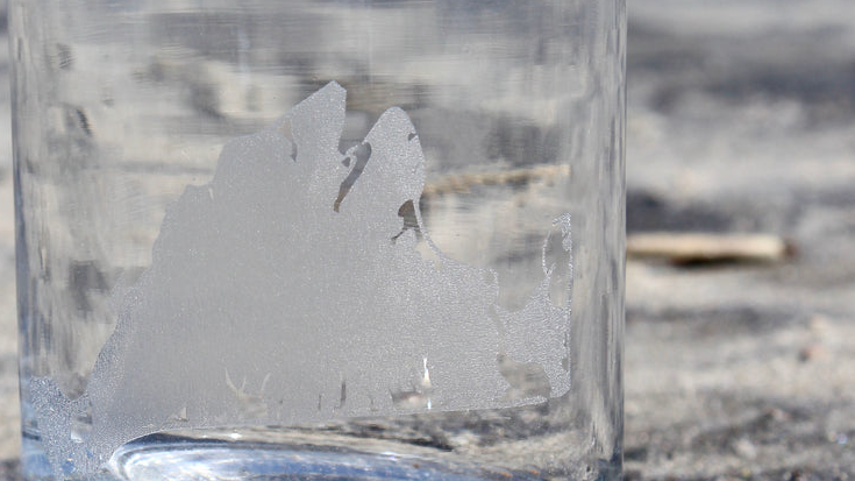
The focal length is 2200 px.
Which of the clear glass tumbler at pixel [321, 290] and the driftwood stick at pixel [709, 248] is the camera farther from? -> the driftwood stick
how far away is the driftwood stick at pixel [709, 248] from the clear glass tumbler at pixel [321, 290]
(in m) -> 0.262 m
